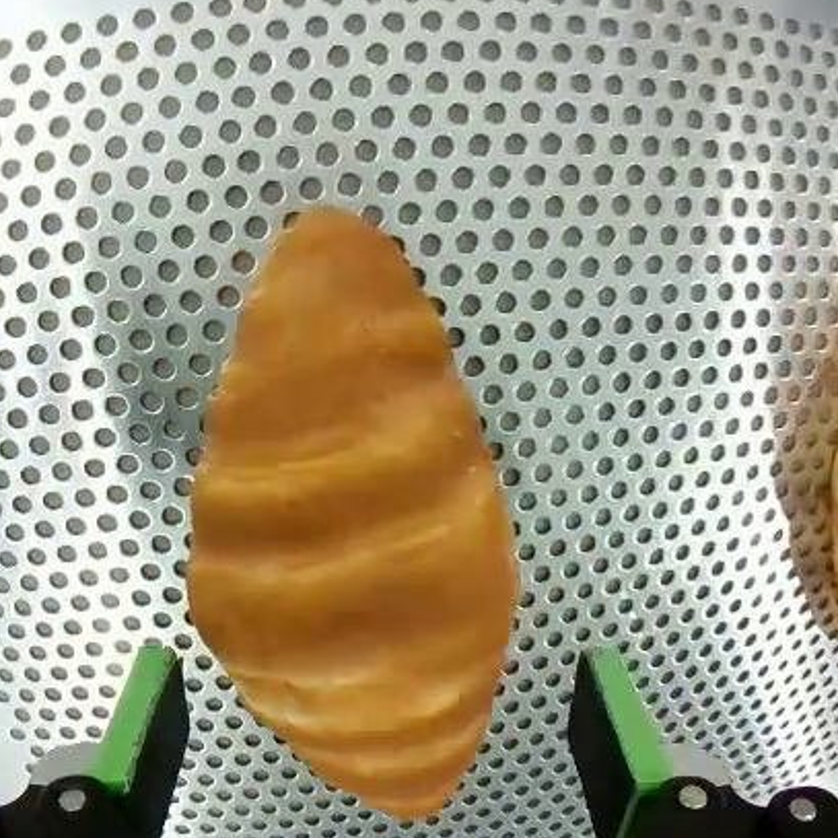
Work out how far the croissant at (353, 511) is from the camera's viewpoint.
13.1cm
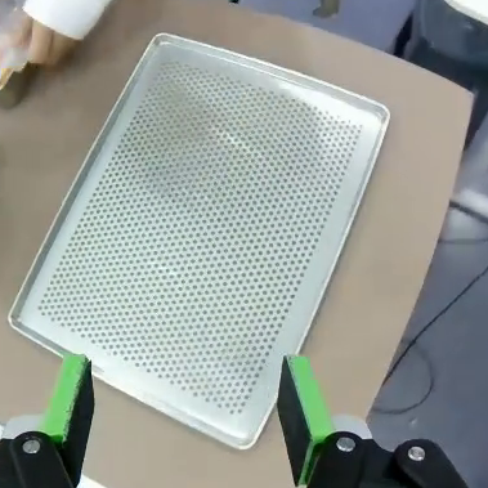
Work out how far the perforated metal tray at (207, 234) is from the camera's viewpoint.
50.3cm
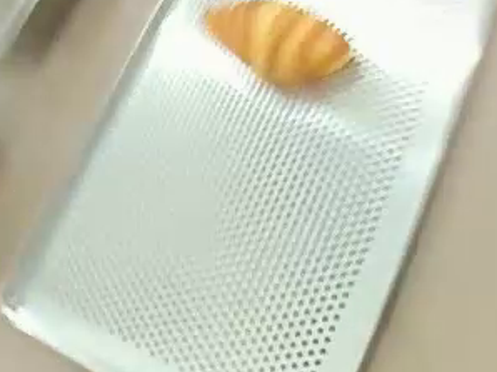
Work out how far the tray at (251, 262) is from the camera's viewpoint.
43.5cm
